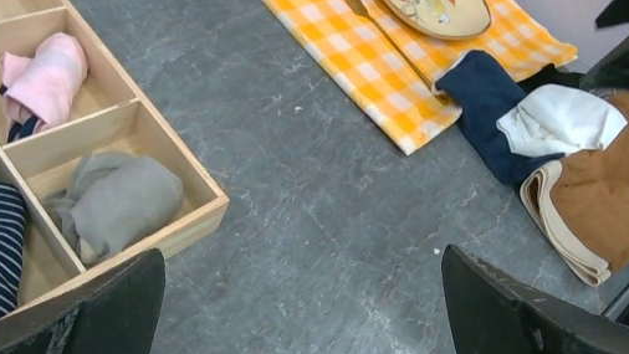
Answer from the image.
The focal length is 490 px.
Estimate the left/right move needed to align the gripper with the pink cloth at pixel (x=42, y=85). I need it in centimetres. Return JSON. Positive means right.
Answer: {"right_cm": -19.8}
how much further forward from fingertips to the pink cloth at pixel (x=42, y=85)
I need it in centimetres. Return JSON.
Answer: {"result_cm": 21.9}
